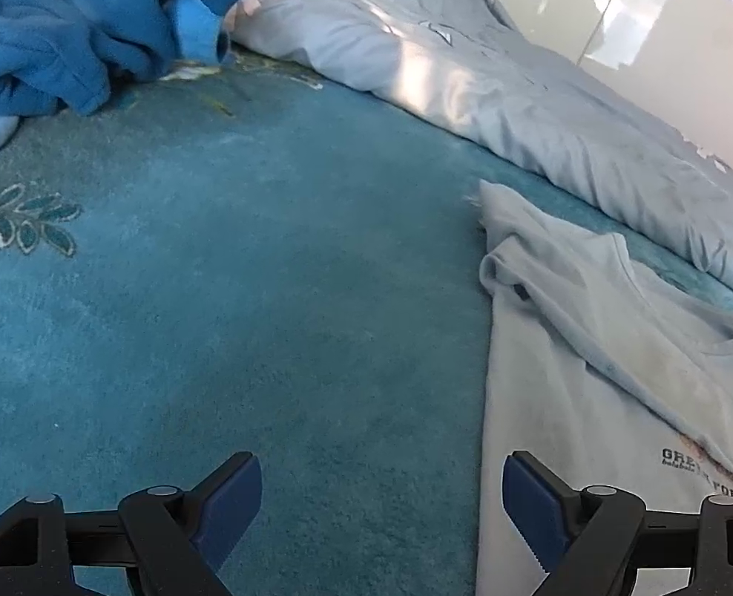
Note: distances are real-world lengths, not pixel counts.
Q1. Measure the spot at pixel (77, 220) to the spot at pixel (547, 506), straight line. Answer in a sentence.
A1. The distance separating the spot at pixel (77, 220) and the spot at pixel (547, 506) is roughly 24.8cm.

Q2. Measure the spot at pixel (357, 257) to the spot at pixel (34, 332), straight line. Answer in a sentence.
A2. The distance separating the spot at pixel (357, 257) and the spot at pixel (34, 332) is roughly 18.1cm.

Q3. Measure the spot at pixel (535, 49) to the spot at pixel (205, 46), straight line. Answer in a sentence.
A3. The distance separating the spot at pixel (535, 49) and the spot at pixel (205, 46) is roughly 107.8cm.

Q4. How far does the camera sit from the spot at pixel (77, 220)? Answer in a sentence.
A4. The spot at pixel (77, 220) sits 25.1cm from the camera.

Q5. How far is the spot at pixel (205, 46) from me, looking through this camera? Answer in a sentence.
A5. From where the picture was taken, the spot at pixel (205, 46) is about 42.6cm away.

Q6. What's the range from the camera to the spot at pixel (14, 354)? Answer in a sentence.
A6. In camera coordinates, the spot at pixel (14, 354) has a depth of 17.6cm.

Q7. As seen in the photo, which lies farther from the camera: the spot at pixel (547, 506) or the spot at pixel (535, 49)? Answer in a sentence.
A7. Of the spot at pixel (547, 506) and the spot at pixel (535, 49), the camera is farther from the spot at pixel (535, 49).

